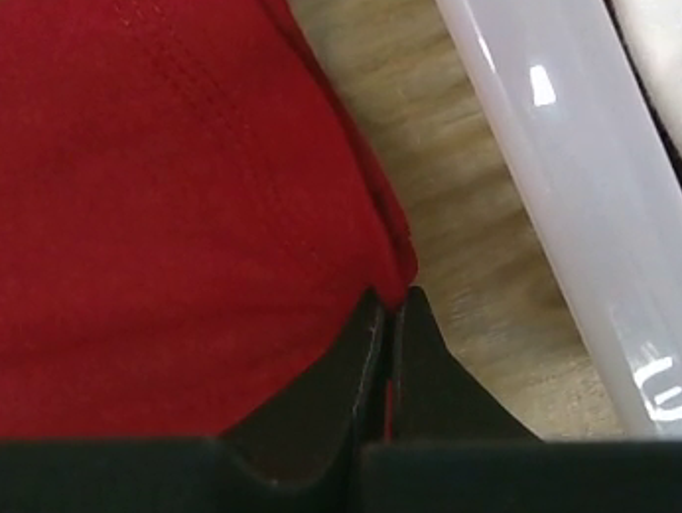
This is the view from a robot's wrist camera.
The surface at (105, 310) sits 16.6 centimetres from the camera.
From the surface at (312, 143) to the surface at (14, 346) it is 7.5 centimetres.
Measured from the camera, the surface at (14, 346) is 16.9 centimetres away.
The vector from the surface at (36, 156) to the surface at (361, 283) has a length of 7.2 centimetres.
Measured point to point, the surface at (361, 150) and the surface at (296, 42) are 2.6 centimetres apart.
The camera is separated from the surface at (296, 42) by 15.8 centimetres.
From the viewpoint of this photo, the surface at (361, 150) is 16.2 centimetres away.
